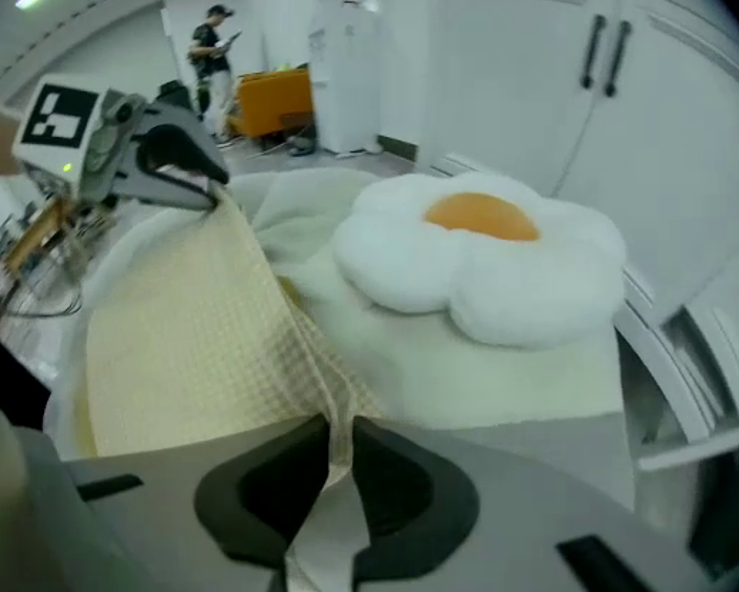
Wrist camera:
Depth comparison between the surface at <368, 363> and the surface at <303, 234>: which is farther?
Answer:
the surface at <303, 234>
Let me know whether the fried-egg cushion at <481, 264> is farther from the camera than 36 centimetres.
Answer:
no
Work out how far the surface at <348, 360> is from the camera's viewpoint. Roughly is fine.
Answer:
about 20 centimetres
